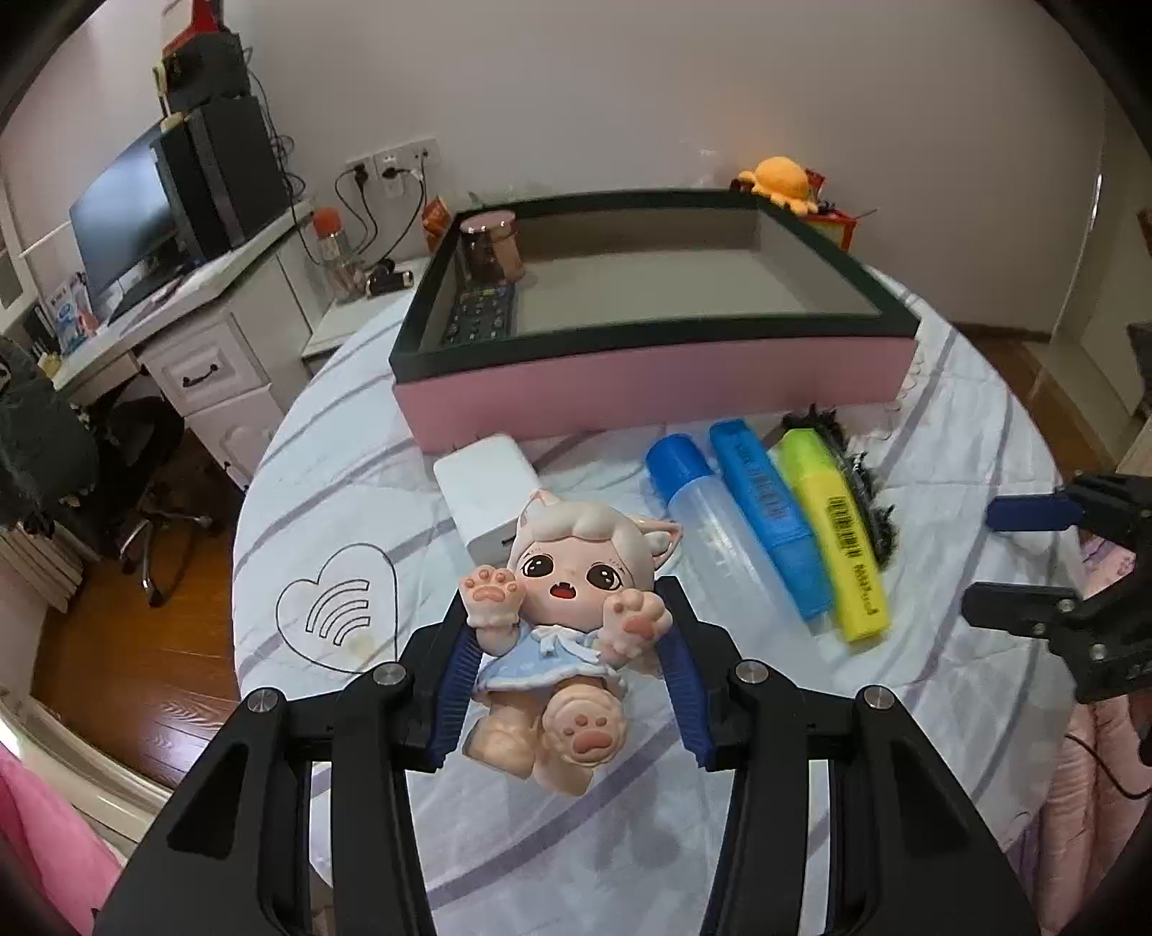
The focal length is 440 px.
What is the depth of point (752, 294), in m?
0.296
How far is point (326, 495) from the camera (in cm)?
20.7
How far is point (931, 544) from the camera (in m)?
0.154
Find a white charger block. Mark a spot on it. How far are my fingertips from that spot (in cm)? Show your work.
Where the fingertips would meet: pixel (564, 589), depth: about 13.1 cm
White charger block: pixel (486, 482), depth: about 18.2 cm
Ahead = object depth - fingertip depth = 18.2 - 13.1 = 5.1 cm
Right of the fingertips: about -3.3 cm
Down from the fingertips: about -3.1 cm
Distance = sqrt(ahead^2 + right^2 + down^2) = sqrt(5.1^2 + (-3.3)^2 + (-3.1)^2) = 6.8 cm
